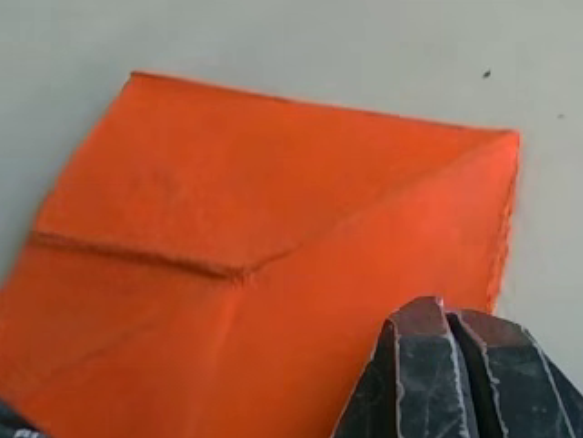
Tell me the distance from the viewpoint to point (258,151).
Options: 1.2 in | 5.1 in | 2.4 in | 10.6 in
5.1 in
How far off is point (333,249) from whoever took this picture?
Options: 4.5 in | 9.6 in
4.5 in
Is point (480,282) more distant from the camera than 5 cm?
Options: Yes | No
Yes
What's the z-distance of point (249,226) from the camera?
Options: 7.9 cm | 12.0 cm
12.0 cm
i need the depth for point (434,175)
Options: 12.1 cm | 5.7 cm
12.1 cm
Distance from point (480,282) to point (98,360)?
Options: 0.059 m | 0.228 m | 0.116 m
0.059 m
